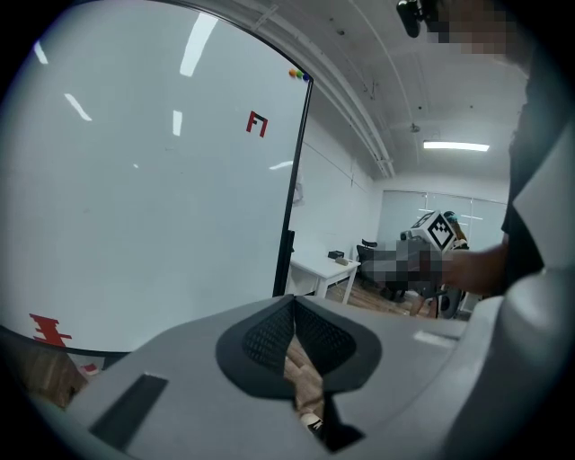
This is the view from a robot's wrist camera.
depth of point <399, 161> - 106.1 inches
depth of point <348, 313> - 2.9 inches
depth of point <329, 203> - 78.5 inches
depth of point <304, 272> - 73.1 inches
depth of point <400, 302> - 82.4 inches
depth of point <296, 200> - 17.5 inches
